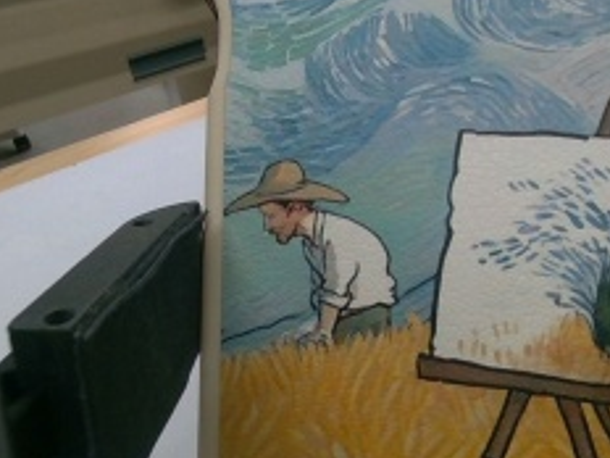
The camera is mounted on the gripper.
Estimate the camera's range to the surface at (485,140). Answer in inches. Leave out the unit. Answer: 3.5
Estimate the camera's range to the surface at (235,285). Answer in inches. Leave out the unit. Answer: 3.6
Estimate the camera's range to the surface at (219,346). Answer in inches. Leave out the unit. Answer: 3.6
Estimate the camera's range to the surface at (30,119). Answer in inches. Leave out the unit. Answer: 56.6
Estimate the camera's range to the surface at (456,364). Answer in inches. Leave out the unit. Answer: 3.3
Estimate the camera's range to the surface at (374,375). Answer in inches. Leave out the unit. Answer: 3.4
